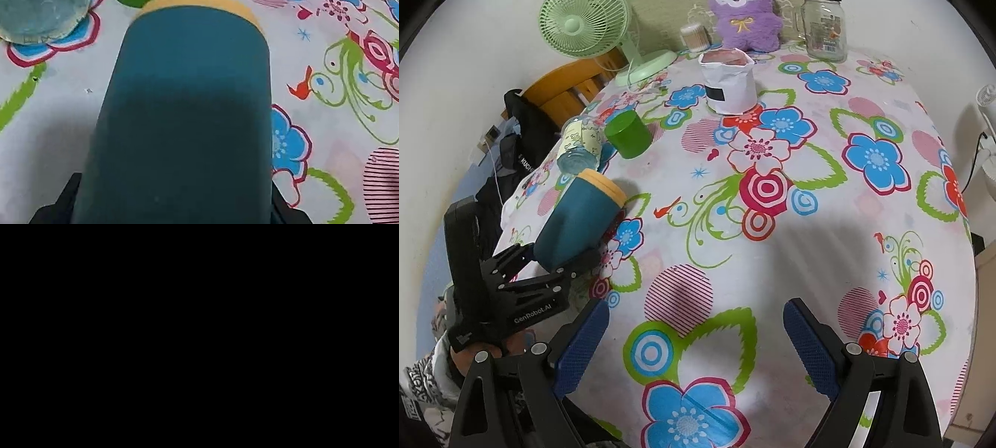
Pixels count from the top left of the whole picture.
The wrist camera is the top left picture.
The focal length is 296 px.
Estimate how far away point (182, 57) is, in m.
0.096
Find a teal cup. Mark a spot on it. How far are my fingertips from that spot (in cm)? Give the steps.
Where the fingertips would meet: at (168, 178), depth: about 13.1 cm
Teal cup: at (180, 130), depth: about 8.5 cm
Ahead = object depth - fingertip depth = 8.5 - 13.1 = -4.6 cm
Right of the fingertips: about 0.4 cm
Down from the fingertips: about -2.6 cm
Straight-line distance = sqrt(ahead^2 + right^2 + down^2) = sqrt((-4.6)^2 + 0.4^2 + (-2.6)^2) = 5.3 cm
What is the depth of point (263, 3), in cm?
21.5
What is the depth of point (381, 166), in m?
0.140
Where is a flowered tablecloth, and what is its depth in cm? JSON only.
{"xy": [382, 64], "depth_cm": 19.1}
